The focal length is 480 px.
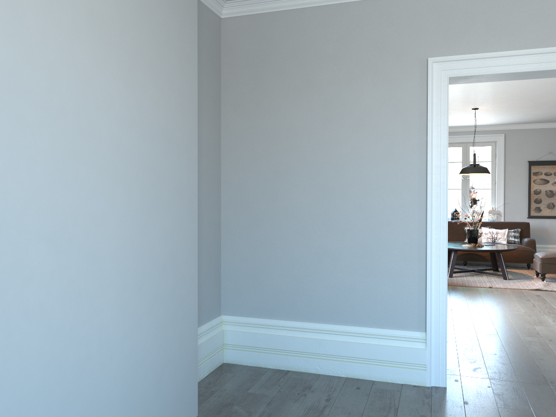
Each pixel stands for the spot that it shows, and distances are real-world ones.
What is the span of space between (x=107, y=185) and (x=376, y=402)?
209 cm

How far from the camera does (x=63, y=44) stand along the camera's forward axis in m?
1.77

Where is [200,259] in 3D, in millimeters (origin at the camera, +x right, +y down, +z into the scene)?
(-549, 386, 3419)

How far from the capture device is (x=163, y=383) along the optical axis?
2.44m

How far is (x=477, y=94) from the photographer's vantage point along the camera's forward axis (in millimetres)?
6801

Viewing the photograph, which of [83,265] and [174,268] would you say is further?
[174,268]

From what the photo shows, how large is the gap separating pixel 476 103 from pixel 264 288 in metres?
5.48

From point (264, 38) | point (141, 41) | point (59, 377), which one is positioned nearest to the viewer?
point (59, 377)

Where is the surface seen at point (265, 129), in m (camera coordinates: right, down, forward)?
(-0.09, -0.57, 3.61)

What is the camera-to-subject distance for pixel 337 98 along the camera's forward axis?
344 cm

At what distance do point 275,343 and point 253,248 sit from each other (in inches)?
28.2

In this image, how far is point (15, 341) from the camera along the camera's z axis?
1581 mm

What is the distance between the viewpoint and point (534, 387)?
3223 millimetres

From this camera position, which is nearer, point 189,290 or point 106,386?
point 106,386

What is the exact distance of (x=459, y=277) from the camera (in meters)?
7.66

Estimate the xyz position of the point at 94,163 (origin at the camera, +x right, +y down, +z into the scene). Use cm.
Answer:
(-74, -17, 194)

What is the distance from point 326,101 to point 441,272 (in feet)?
4.70

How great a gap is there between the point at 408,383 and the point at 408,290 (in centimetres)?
63

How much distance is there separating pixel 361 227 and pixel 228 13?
1.91m

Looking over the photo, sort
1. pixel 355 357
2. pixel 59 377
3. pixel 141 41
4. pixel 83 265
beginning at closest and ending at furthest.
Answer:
pixel 59 377 < pixel 83 265 < pixel 141 41 < pixel 355 357

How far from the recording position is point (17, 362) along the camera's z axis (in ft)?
5.21

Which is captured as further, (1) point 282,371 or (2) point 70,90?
(1) point 282,371

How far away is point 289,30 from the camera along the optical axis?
3.55m
